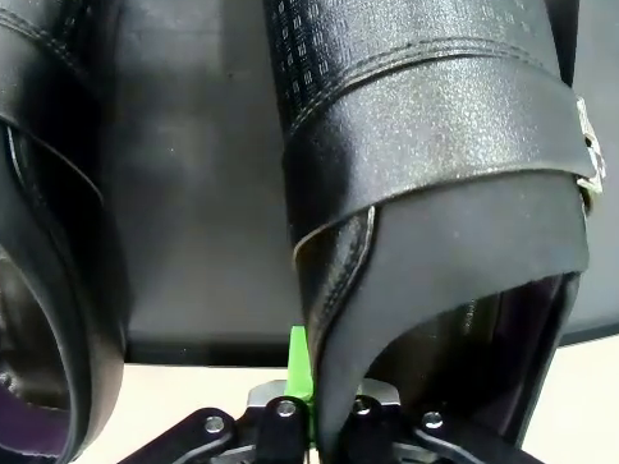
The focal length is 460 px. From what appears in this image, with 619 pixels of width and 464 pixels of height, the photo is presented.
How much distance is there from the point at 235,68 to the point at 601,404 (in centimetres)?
38.2

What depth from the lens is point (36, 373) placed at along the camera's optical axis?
0.15 m

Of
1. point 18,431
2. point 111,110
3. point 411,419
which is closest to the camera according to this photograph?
point 411,419

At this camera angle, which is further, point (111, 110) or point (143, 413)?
point (143, 413)

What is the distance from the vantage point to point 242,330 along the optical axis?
20.1 centimetres

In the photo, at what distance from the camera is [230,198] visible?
0.18 metres

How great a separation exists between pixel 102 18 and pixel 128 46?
3.4cm

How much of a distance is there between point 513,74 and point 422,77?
19 millimetres

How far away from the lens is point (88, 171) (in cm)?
11.0

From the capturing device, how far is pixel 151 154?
0.17m

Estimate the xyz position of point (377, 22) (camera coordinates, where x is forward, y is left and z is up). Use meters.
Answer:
(0.085, -0.014, 0.042)

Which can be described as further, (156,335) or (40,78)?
(156,335)

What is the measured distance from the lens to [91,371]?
0.11 meters

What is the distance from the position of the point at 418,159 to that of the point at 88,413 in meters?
0.11

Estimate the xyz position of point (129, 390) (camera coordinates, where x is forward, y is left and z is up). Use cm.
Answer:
(26.8, 11.5, -10.1)

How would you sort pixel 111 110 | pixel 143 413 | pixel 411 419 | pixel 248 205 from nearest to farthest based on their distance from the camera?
pixel 411 419 < pixel 111 110 < pixel 248 205 < pixel 143 413

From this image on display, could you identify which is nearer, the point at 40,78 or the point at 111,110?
the point at 40,78

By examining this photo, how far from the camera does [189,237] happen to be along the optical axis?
0.18 m

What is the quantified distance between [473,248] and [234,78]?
115 millimetres

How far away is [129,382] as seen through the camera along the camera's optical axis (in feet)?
0.88

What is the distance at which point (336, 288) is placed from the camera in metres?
0.09

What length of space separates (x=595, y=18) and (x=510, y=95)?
136mm

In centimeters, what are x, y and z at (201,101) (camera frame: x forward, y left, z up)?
(16.1, 3.9, 4.8)
